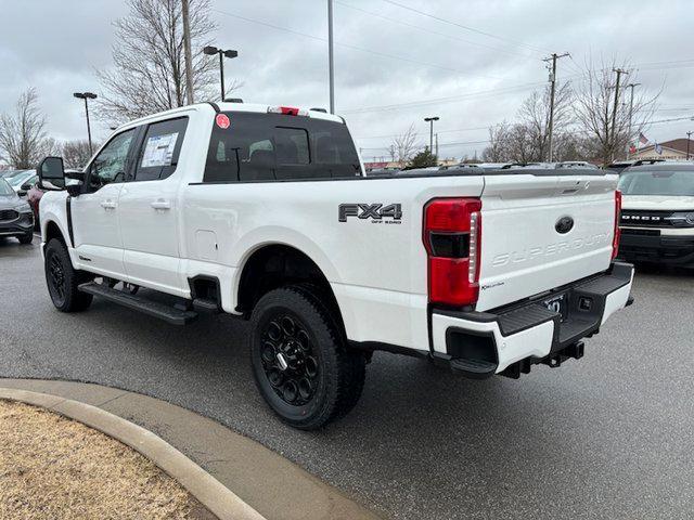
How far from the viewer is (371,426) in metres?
3.42

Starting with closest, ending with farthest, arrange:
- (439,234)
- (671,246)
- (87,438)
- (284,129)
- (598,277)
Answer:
1. (439,234)
2. (87,438)
3. (598,277)
4. (284,129)
5. (671,246)

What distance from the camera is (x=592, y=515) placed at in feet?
8.32

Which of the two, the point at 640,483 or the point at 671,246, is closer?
the point at 640,483

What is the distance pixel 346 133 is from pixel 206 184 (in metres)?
1.87

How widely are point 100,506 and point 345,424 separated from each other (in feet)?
4.93

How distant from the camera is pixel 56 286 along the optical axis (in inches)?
245

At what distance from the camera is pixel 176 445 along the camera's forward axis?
313 cm

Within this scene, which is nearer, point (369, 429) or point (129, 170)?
point (369, 429)

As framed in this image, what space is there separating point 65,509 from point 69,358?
250 cm

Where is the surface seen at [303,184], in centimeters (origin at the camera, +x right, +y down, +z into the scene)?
(-25, -43, 302)

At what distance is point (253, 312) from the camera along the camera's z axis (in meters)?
3.49

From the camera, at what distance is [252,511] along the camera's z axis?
2.44 m

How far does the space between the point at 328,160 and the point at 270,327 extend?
2.05m

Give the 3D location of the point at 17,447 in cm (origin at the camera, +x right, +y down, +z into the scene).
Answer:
(-182, 104, 294)

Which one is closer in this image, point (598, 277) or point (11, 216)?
point (598, 277)

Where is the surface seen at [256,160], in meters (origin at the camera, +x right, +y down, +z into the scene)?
(-0.74, -0.81, 4.31)

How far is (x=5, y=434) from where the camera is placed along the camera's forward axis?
3074 mm

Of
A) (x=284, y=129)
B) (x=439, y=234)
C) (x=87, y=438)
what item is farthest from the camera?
(x=284, y=129)

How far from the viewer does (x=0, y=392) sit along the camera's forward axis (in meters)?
3.65

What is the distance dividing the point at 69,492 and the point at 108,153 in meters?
3.57

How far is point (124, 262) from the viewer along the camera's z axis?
15.4 ft

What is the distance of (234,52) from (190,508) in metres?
19.5
